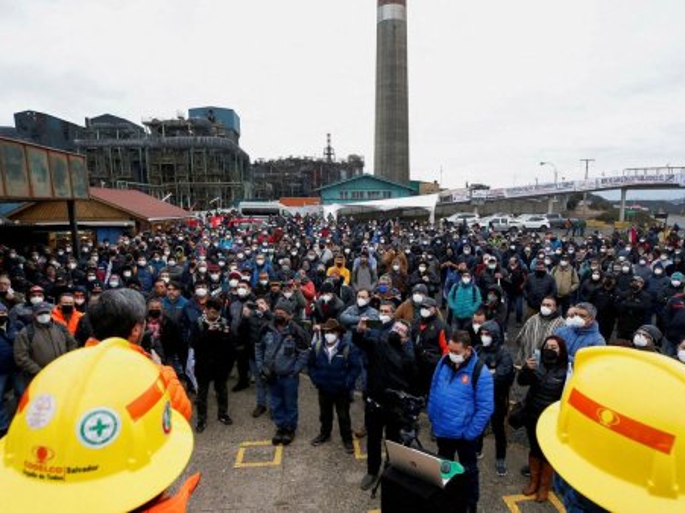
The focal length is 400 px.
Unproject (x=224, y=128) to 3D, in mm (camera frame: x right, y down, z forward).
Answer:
(-15431, -16912, 53647)

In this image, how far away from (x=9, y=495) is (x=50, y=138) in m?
59.2

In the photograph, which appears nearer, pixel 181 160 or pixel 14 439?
pixel 14 439

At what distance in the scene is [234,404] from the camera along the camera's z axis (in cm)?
642

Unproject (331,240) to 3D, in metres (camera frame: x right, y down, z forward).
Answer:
(-0.42, -0.70, 17.58)

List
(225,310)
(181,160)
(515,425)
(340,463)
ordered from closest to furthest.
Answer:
(515,425) < (340,463) < (225,310) < (181,160)

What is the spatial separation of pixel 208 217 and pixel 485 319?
27.4 m

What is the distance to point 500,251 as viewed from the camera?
47.3ft

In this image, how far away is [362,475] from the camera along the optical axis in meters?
4.59

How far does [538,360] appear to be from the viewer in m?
4.02

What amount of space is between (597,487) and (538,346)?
13.9 ft

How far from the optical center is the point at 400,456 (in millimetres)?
2610

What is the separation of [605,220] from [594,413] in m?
40.8

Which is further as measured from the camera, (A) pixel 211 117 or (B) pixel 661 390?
(A) pixel 211 117

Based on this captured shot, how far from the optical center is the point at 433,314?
5395 millimetres

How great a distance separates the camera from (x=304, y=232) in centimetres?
2282

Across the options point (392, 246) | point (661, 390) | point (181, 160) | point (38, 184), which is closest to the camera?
point (661, 390)

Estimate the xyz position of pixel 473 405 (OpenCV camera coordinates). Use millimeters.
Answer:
(1241, 1414, 3677)

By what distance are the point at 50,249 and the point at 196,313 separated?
35.9ft

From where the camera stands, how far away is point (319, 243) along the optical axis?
51.1 feet

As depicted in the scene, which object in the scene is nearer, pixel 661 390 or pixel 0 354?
pixel 661 390

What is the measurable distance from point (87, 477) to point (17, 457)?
0.84ft

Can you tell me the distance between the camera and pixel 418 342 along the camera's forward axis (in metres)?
5.42
